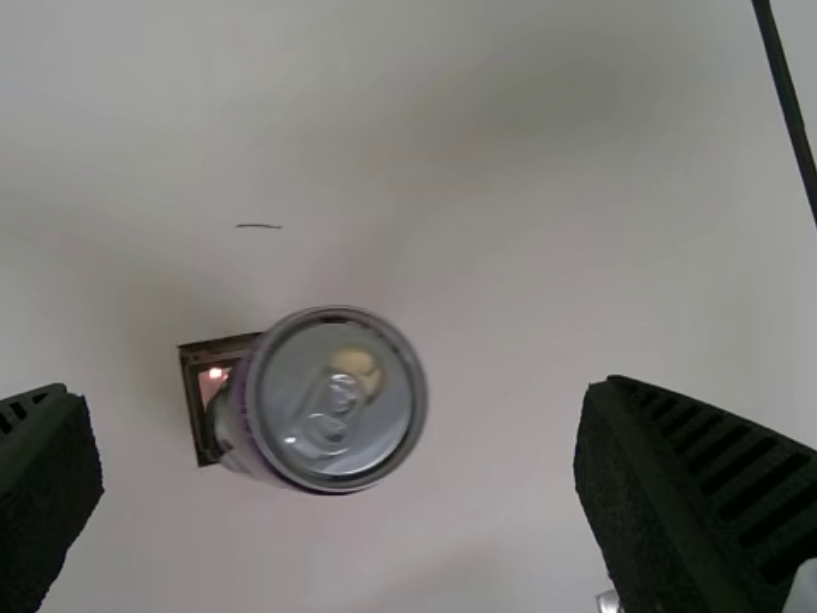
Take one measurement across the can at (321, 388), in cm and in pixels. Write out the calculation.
True span ≈ 5.4 cm
Opposite edges: (297, 487), (342, 307)
Apparent span = √((342 − 297)² + (487 − 307)²) = 186 px
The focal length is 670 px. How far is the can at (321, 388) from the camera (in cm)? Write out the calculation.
Distance from the camera = focal length × true span / apparent span = 670 × 5.4 / 186 = 19.5 cm
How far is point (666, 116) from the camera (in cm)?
45.3
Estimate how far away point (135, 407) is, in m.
0.32
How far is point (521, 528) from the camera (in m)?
0.37
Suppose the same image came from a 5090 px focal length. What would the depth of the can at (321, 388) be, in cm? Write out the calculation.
Distance from the camera = focal length × true span / apparent span = 5090 × 5.4 / 186 = 147.8 cm
